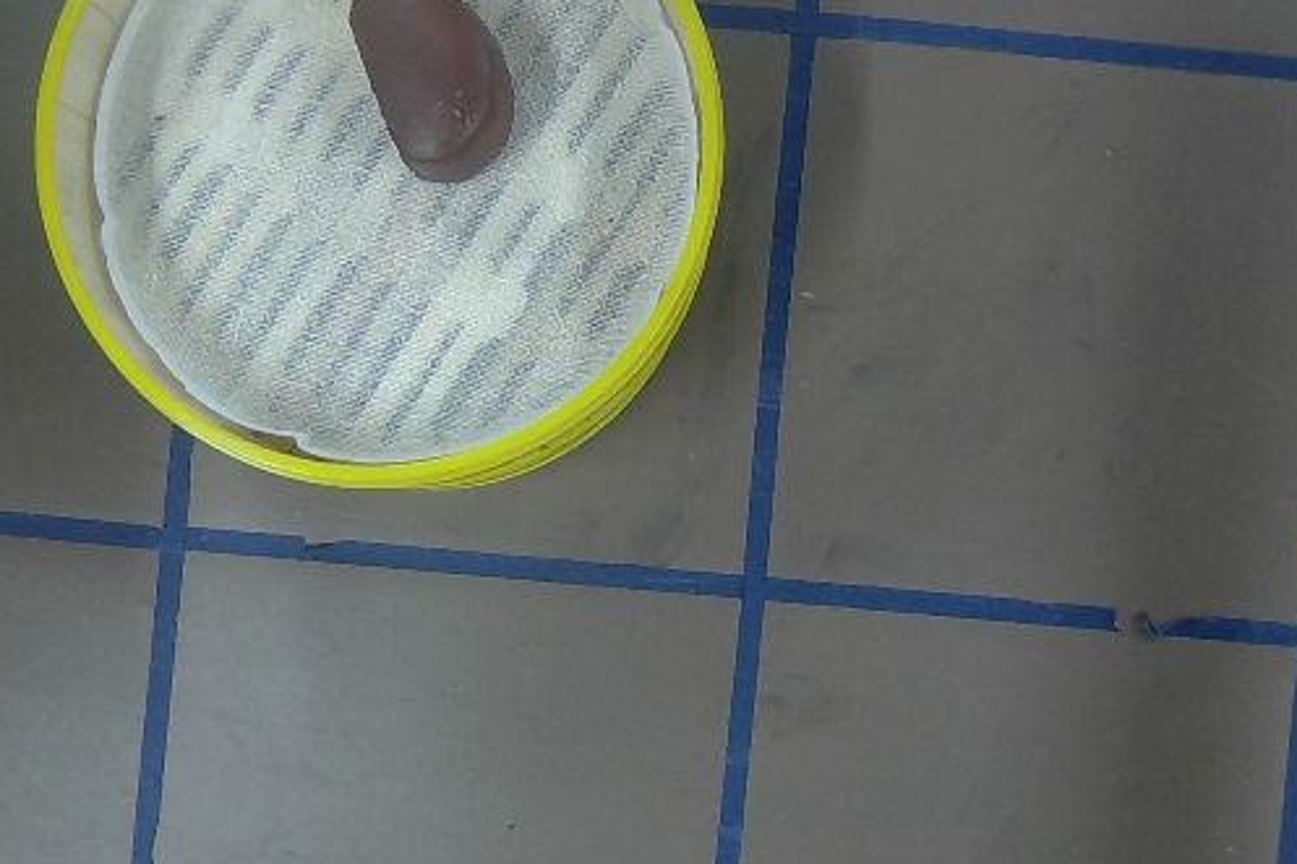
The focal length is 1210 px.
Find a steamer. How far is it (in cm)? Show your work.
Position in the image: (337, 314)
Opposite edges: (37, 180), (721, 180)
Apparent span = 721 - 37 = 684 px
Real span: about 21.9 cm
Depth = focal length * real span / apparent span = 1210 * 21.9 / 684 = 38.7 cm
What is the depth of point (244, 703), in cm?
50.3
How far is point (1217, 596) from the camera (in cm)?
50.6
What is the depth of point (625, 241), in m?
0.417
